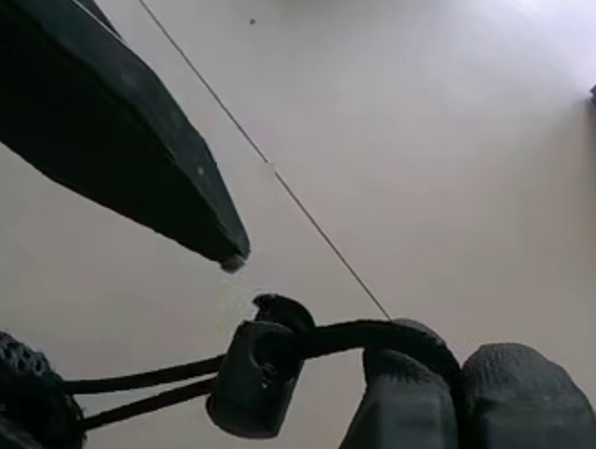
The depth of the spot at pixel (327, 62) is 31.3 centimeters.
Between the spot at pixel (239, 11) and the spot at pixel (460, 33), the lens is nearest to the spot at pixel (239, 11).
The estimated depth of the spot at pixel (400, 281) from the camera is 25.7 centimeters.
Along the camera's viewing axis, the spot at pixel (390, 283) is 25.5 centimeters out.
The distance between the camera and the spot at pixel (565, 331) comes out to 28.3 centimeters.
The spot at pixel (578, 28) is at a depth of 46.3 centimeters.
